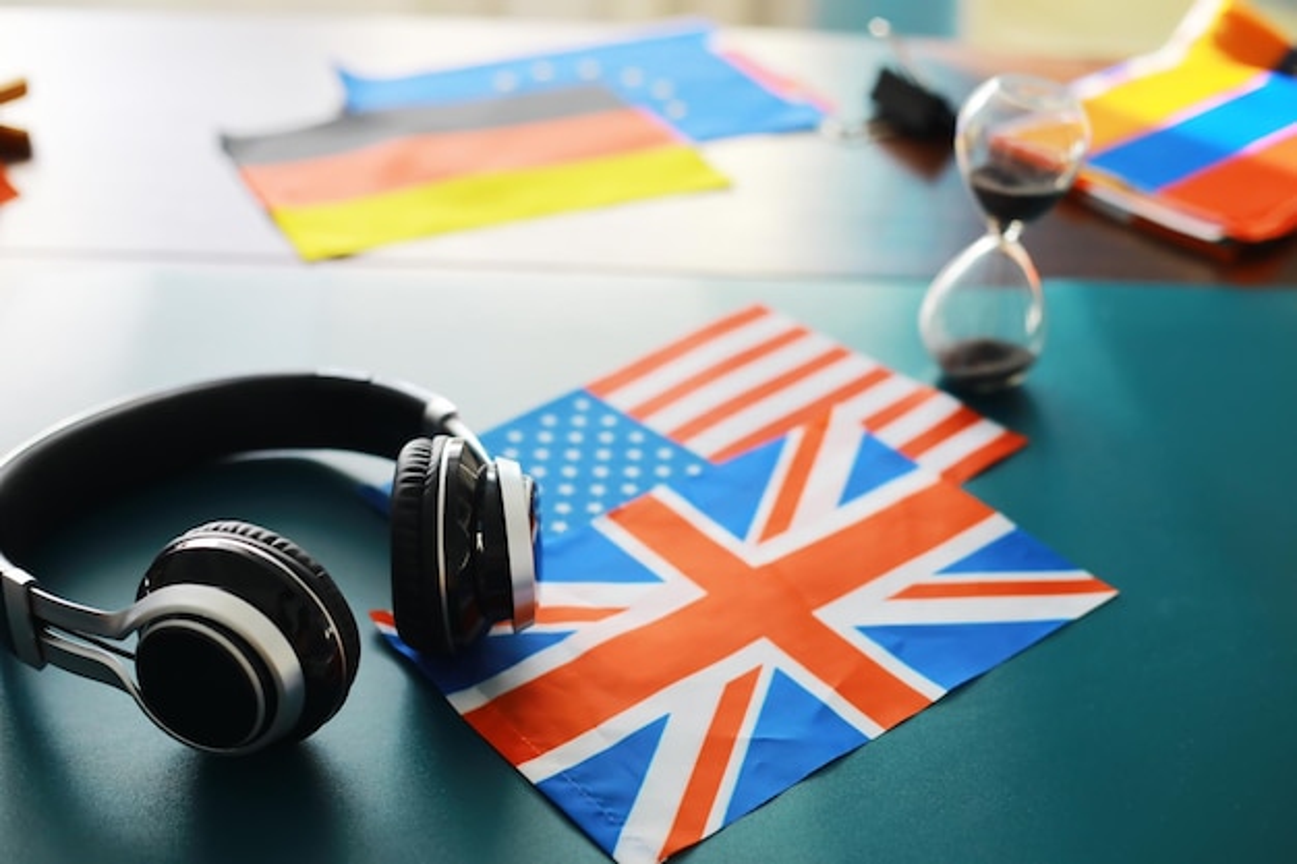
Prompt: The hourglass @ (x=1012, y=195) is how far from the headphone ear cup @ (x=280, y=606)? Reply in plain English.
Response: Measured in 3D, the distance from the headphone ear cup @ (x=280, y=606) to the hourglass @ (x=1012, y=195) is 0.340 m.

Prompt: Sanity check: how long is the hourglass really? Reply in plain English.
Response: Measured end to end, the hourglass is approximately 0.119 m.

Prompt: Let me know the length of the german flag @ (x=463, y=168). Reply in plain English.
Response: The actual length of the german flag @ (x=463, y=168) is close to 0.194 m.

Prompt: Quick one: the german flag @ (x=463, y=168) or the headphone ear cup @ (x=280, y=606), which is farther out from the camera? Reply in plain English.
Response: Ranking the headphone ear cup @ (x=280, y=606) and the german flag @ (x=463, y=168) by depth, the farther comes out as the german flag.

